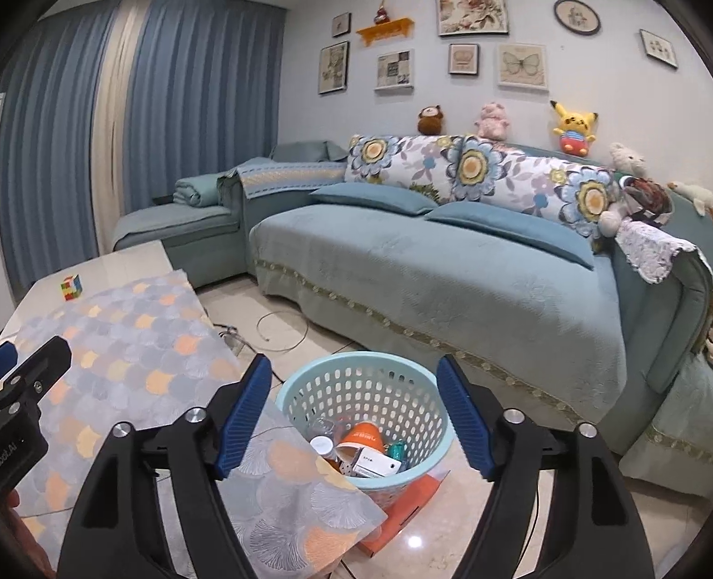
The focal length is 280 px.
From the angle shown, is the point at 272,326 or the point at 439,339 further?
the point at 272,326

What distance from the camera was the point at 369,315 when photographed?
89.4 centimetres

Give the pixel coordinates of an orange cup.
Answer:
[364, 439]

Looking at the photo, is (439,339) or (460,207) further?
(460,207)

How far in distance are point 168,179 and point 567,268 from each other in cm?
258.5

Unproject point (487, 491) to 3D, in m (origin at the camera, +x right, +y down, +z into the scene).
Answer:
(0.321, 0.494, 0.497)

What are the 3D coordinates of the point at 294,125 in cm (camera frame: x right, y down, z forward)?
(-55.5, -148.2, 217.1)

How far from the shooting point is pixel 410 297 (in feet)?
2.499

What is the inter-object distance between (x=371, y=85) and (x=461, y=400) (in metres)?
2.064

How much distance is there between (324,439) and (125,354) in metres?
0.362

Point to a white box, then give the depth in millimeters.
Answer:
(375,466), 307 millimeters

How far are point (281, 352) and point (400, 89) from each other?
5.479 ft

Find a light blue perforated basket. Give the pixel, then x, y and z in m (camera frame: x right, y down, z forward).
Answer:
[384,373], at (0.052, 0.153, 0.497)

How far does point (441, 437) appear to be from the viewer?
1.124 ft

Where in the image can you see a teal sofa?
(448, 277)

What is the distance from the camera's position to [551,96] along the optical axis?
88.6cm

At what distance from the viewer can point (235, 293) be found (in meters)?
1.399

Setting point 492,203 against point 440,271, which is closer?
point 440,271

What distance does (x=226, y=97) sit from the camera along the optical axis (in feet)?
6.102

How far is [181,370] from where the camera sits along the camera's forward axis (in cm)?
32.7

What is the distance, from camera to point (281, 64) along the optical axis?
2048 millimetres

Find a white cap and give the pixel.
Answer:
[322, 445]
